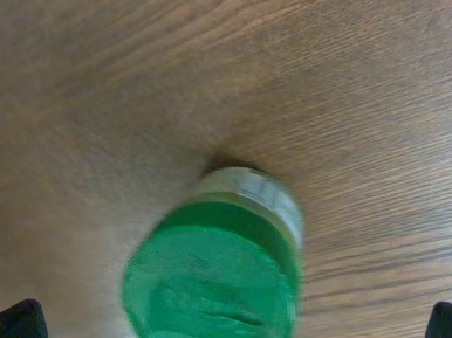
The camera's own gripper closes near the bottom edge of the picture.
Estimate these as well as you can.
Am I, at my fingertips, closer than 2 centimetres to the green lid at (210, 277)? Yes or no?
no

